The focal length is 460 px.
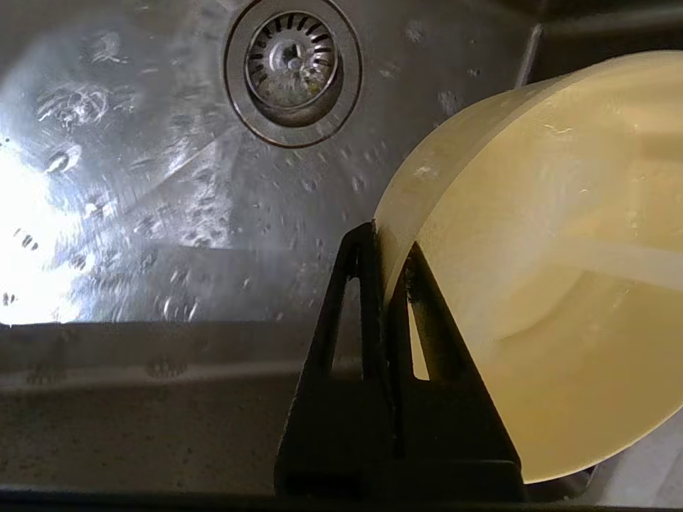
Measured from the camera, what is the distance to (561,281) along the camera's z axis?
18.1 cm

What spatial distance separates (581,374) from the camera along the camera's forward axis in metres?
0.172

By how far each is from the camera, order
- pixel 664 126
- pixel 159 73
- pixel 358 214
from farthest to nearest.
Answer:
pixel 358 214, pixel 159 73, pixel 664 126

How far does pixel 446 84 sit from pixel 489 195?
322 mm

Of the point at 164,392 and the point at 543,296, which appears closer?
the point at 543,296

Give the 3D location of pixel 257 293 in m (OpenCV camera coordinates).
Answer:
(-0.079, 0.035, 0.430)

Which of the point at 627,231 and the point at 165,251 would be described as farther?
the point at 165,251

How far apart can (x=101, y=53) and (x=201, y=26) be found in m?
0.072

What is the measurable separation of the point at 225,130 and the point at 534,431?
0.997ft

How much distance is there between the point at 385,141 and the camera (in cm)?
44.3

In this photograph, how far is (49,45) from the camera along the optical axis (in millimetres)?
292

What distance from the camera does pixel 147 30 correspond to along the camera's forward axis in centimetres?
31.5

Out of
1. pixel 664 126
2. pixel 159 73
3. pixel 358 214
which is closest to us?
pixel 664 126

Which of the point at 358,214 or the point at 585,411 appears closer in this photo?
the point at 585,411

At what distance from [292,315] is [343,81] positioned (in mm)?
222

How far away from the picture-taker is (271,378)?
436 millimetres

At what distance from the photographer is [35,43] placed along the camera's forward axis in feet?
0.946

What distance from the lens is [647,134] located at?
0.502 ft

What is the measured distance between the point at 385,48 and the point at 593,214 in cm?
29.0

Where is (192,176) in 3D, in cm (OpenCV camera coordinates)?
(-11.9, -6.3, 36.5)

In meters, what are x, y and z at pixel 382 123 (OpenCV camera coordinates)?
(0.038, -0.123, 0.433)

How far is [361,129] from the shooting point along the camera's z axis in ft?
1.391

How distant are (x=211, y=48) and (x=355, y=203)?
187mm
